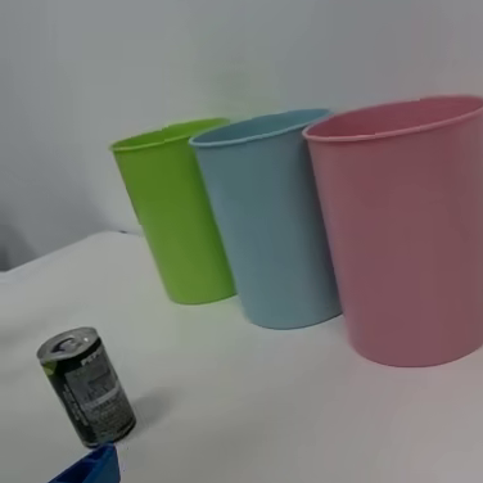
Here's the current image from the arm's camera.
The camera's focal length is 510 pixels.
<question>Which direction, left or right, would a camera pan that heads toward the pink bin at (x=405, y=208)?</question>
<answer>Right</answer>
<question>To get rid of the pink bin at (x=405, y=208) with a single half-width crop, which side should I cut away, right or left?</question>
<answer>Right</answer>
